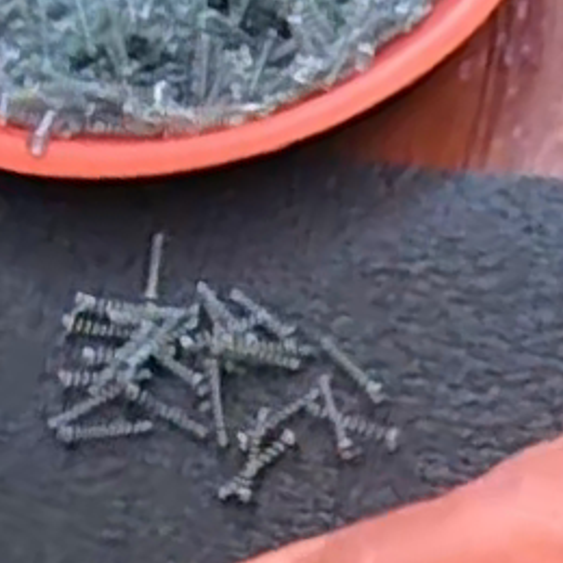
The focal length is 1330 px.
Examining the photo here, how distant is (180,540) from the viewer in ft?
0.889

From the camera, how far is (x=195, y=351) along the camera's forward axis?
0.289m

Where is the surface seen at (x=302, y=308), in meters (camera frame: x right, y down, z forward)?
(0.005, 0.006, 0.294)

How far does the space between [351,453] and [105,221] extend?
8.8 cm

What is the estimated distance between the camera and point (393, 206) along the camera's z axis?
0.310 meters

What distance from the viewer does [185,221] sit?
0.312 meters

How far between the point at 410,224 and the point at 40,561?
4.32 inches

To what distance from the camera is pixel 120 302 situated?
0.298 meters

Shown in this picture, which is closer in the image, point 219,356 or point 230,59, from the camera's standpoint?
point 219,356

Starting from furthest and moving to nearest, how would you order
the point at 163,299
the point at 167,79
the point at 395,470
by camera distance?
1. the point at 167,79
2. the point at 163,299
3. the point at 395,470

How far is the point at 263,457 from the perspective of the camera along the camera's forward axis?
0.274m

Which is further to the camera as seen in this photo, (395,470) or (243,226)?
(243,226)

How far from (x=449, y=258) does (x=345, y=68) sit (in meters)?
0.056

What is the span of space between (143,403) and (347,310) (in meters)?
0.048

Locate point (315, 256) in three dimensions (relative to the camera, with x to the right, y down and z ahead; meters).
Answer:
(0.008, -0.006, 0.305)

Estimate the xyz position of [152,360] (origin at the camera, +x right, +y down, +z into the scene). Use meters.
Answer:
(-0.028, 0.017, 0.290)

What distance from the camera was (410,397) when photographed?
277mm

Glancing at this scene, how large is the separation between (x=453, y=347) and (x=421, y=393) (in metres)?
0.014

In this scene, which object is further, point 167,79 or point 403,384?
point 167,79

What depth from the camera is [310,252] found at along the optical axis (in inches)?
12.04

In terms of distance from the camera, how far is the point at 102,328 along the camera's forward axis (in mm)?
296

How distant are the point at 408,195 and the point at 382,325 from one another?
3.7cm

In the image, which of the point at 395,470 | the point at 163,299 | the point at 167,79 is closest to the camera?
the point at 395,470
